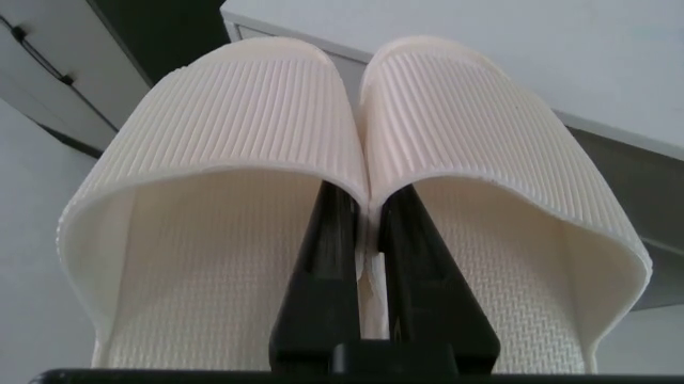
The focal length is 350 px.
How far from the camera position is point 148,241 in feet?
0.548

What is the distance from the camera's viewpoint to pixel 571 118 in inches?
10.80

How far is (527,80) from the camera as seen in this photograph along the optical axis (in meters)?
0.293

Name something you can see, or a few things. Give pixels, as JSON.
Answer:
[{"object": "slippers", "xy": [246, 149]}]
